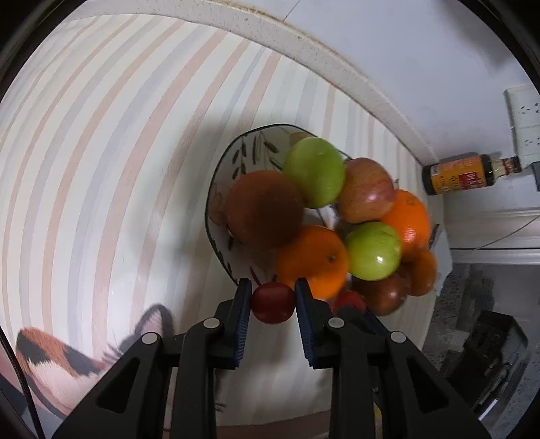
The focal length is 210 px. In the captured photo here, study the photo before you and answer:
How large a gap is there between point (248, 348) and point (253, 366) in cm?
2.4

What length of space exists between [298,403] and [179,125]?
1.105 ft

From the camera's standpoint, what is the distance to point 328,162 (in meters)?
0.147

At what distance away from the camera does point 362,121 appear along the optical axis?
261 mm

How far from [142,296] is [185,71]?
8.55 inches

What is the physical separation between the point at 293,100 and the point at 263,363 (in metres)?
0.289

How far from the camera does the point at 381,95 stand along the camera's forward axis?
0.759 ft

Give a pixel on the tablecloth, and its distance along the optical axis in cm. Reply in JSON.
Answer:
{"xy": [101, 169], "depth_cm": 12.4}

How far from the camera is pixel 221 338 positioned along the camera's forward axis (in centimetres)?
7.0

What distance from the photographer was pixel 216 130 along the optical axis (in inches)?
6.64

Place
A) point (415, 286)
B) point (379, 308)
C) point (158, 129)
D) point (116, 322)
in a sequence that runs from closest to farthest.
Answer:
1. point (116, 322)
2. point (158, 129)
3. point (379, 308)
4. point (415, 286)

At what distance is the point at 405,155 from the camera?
0.314 meters

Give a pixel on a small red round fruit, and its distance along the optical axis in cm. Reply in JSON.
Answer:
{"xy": [272, 303], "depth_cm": 10.6}

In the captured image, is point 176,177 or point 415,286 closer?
point 176,177

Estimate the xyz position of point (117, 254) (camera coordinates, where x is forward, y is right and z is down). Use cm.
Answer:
(13.0, -12.2, 1.9)

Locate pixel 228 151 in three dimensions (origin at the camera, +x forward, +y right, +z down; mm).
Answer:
(144, -32, -59)

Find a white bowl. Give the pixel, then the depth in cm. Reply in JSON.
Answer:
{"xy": [236, 152], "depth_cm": 15.1}

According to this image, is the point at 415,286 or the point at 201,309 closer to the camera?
the point at 201,309

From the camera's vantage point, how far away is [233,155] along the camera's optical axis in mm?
150
